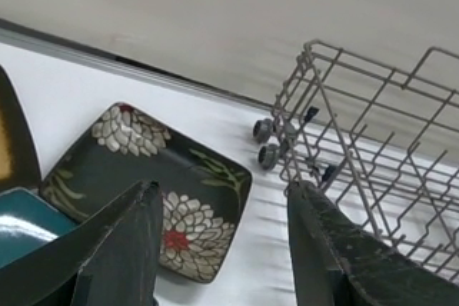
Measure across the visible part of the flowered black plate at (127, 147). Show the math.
True size ≈ 19.3 cm
Edge pixels: (71, 145), (234, 232)
Size in pixels = √((234 - 71)² + (232 - 145)²) = 185 px
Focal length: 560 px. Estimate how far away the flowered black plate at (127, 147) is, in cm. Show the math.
Distance = focal length · true size / size in pixels = 560 · 19.3 / 185 = 58.4 cm
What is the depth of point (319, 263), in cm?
8.9
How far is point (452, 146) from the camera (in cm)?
100.9
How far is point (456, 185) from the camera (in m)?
0.920
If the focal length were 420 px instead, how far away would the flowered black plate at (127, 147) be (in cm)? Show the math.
Distance = focal length · true size / size in pixels = 420 · 19.3 / 185 = 43.8 cm
